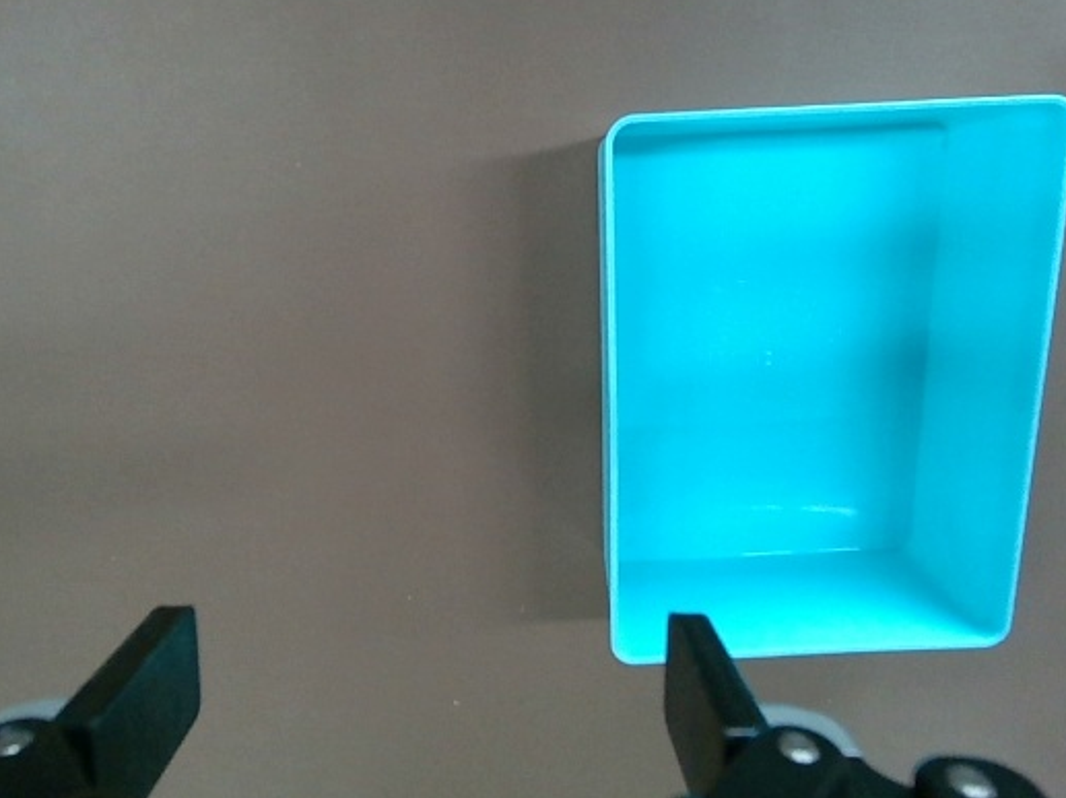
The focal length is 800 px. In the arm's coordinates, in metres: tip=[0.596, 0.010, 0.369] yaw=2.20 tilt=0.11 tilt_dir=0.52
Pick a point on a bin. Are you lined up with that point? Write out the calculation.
Bin: at (982, 378)
Spot straight below the gripper: (475, 304)
Offset right in the image ≈ 0.307 m
Offset up in the image ≈ -0.038 m
Image right, in the arm's axes = (cos(yaw), sin(yaw)) = (cos(2.20), sin(2.20)) = (-0.589, 0.808)
Image up, in the arm's axes = (-sin(yaw), cos(yaw)) = (-0.808, -0.589)
Move = offset right * image right + offset up * image up = 0.307 * (-0.589, 0.808) + (-0.038) * (-0.808, -0.589) = (-0.150, 0.270) m
New position = tip + move = (0.596, 0.010) + (-0.150, 0.270) = (0.446, 0.280) m
Length of the move = sqrt((-0.150)^2 + 0.270^2) = 0.309 m
Lined up (within 0.02 m)? 0.309 >= 0.02, so no
